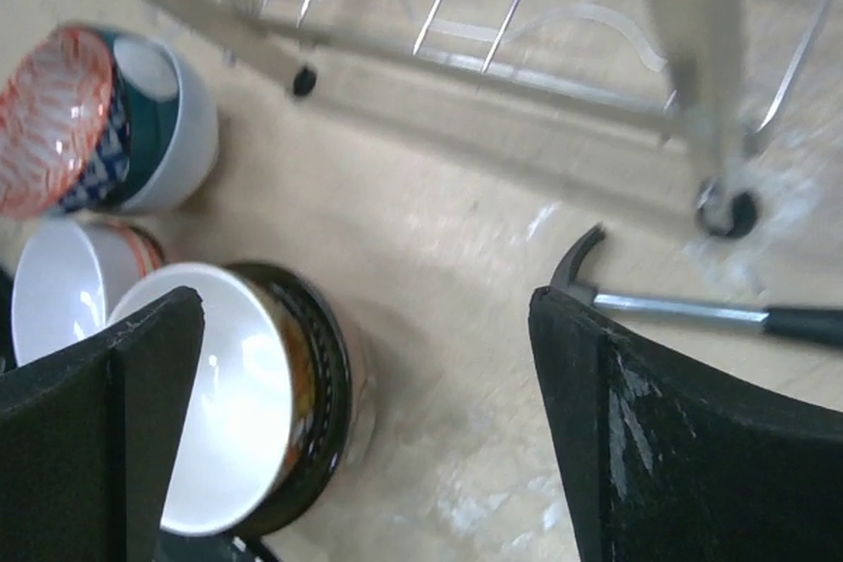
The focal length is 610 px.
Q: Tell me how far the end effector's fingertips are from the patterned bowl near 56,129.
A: 297 millimetres
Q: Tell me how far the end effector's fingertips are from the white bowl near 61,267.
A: 294 millimetres
